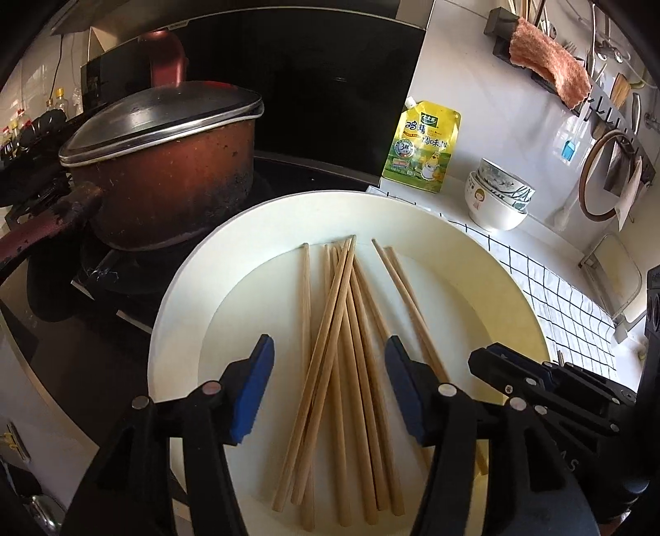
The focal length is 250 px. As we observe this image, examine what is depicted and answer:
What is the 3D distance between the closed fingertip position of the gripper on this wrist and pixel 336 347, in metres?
0.06

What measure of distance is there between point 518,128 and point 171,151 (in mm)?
570

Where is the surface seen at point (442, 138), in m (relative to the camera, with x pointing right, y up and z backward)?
(0.215, 0.263, -0.395)

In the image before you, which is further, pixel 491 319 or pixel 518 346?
pixel 491 319

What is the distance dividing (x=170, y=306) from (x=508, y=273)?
0.897ft

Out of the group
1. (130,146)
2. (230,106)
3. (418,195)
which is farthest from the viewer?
(418,195)

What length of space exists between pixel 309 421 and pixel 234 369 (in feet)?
0.28

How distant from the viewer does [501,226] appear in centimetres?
38.0

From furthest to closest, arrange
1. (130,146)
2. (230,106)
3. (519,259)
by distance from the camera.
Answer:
(519,259) > (230,106) > (130,146)

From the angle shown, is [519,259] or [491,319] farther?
[519,259]

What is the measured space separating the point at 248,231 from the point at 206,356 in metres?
0.10

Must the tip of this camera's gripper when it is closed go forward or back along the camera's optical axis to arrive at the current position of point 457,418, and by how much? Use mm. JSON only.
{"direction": "back", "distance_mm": 71}

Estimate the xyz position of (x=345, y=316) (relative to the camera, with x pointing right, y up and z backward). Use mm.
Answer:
(13, -32, -201)

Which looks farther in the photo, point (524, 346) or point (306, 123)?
point (306, 123)

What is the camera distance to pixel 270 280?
21.6 cm

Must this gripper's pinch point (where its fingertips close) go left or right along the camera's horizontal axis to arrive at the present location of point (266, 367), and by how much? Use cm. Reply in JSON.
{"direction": "left", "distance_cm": 2.8}

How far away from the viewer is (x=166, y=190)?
5.36 inches

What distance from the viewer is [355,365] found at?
17.5cm

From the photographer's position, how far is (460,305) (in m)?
0.24

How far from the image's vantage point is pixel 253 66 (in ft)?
1.00

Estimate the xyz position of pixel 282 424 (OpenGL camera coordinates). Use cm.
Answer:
(-3.1, -9.6, -14.3)

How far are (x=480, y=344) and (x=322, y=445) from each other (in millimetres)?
176

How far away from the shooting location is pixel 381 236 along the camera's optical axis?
0.843ft

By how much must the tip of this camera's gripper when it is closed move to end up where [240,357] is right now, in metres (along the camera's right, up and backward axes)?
(-0.064, -0.023, -0.037)

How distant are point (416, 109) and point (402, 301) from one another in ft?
1.22

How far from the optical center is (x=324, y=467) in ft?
0.42

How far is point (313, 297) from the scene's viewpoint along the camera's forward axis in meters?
0.21
